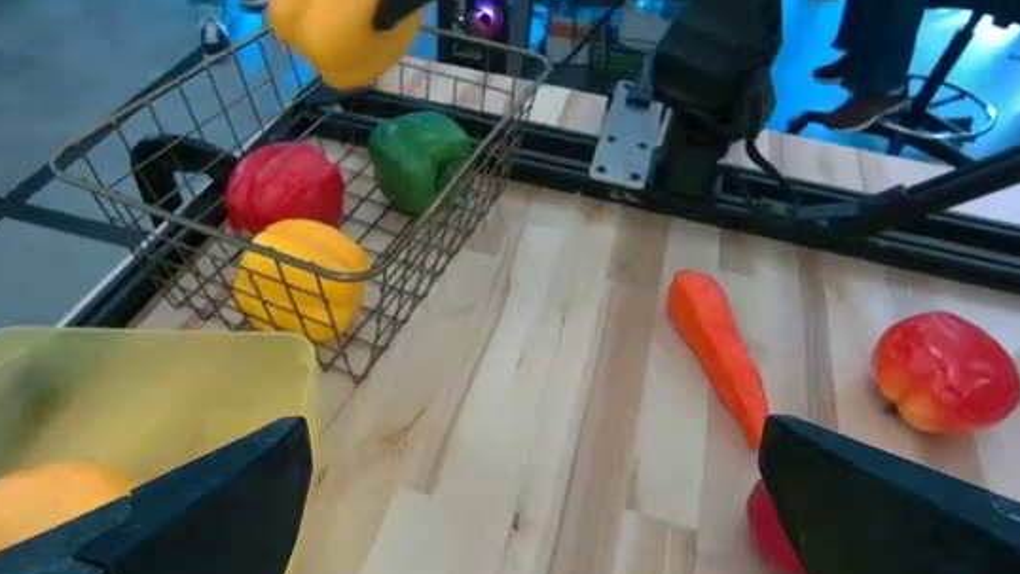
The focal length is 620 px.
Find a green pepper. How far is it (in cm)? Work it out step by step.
Position in the image: (421, 148)
Edge pixels: (383, 191), (443, 115)
Size in pixels = √((443 - 383)² + (191 - 115)²) = 97 px
True size ≈ 7.8 cm
Depth = focal length × true size / size in pixels = 620 × 7.8 / 97 = 49.9 cm
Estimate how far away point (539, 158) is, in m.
0.571
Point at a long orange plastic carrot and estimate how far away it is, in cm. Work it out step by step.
Position in the image: (698, 305)
Edge pixels: (704, 368), (744, 343)
Size in pixels = √((744 - 704)² + (368 - 343)²) = 47 px
True size ≈ 3.1 cm
Depth = focal length × true size / size in pixels = 620 × 3.1 / 47 = 40.9 cm
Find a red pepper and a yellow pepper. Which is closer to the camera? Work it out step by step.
Red pepper: at (287, 180), depth ≈ 44.4 cm
Yellow pepper: at (319, 23), depth ≈ 30.4 cm
Depths: 30.4 < 44.4
Closer to the camera: yellow pepper
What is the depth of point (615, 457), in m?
0.386
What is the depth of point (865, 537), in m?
0.081
